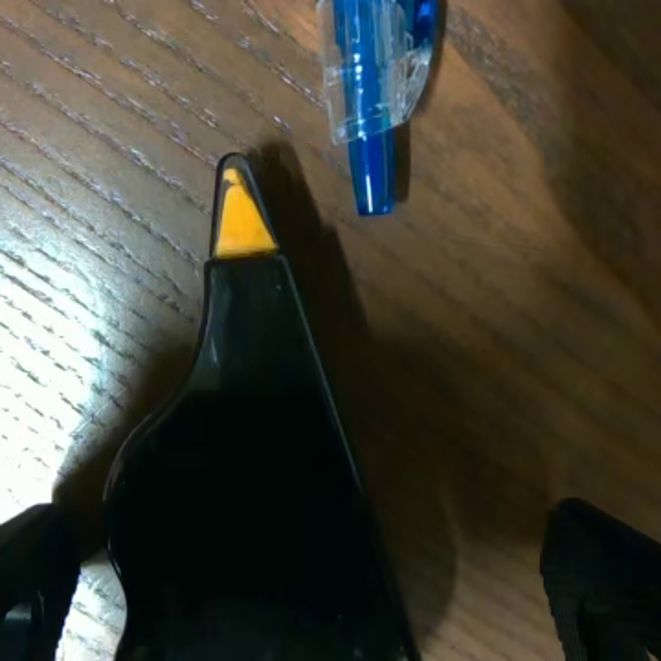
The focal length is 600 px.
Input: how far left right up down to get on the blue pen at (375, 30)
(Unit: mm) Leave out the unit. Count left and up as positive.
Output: (-10, 74)
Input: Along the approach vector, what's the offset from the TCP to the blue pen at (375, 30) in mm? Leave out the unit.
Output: 15
